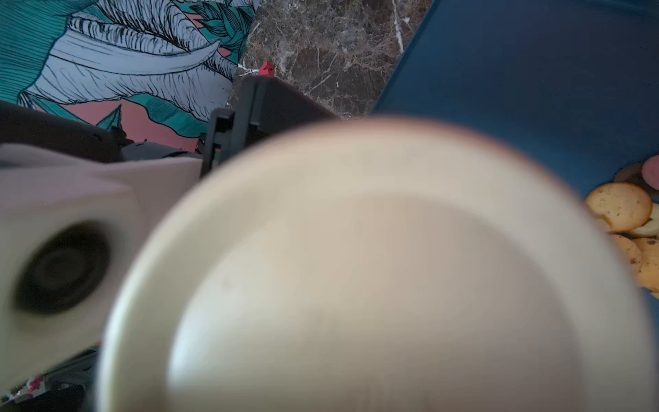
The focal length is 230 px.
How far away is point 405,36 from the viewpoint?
0.33 meters

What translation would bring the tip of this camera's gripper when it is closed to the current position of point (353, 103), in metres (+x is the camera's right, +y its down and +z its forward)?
(0.043, -0.213, 0.278)

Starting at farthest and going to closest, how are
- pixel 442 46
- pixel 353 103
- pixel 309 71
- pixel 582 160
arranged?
pixel 309 71, pixel 353 103, pixel 442 46, pixel 582 160

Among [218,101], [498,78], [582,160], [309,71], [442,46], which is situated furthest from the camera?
[218,101]

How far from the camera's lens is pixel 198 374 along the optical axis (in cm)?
4.7

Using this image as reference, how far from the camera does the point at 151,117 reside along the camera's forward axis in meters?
0.52

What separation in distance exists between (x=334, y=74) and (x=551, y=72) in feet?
0.92

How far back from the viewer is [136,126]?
0.51 metres

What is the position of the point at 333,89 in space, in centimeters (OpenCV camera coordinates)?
(1.2, -19.5, 39.3)

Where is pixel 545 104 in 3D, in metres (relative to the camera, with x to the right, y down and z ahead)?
(0.232, -0.106, 0.243)

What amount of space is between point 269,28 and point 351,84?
24.7 centimetres

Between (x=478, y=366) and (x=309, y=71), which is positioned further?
(x=309, y=71)

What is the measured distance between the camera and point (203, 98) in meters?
0.57

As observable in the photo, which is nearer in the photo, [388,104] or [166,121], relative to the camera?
[388,104]

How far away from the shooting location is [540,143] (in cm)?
24.6

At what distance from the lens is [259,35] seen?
0.49 meters

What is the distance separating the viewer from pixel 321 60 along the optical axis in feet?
1.33

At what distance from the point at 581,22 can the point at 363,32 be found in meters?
0.25

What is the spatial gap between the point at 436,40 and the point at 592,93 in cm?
17.2

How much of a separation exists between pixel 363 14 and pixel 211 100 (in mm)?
417

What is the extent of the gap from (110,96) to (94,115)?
0.04 meters

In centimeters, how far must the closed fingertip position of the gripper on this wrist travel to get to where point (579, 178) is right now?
29.8

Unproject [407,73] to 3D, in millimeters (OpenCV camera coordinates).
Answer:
(114, -179, 322)

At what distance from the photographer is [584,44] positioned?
0.23m

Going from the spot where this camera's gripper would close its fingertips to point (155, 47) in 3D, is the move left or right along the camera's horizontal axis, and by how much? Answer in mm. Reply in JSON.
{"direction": "left", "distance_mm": 341}

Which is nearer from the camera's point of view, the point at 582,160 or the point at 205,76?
the point at 582,160

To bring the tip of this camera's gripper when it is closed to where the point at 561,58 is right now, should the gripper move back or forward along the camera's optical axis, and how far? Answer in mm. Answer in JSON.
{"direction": "forward", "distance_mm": 142}
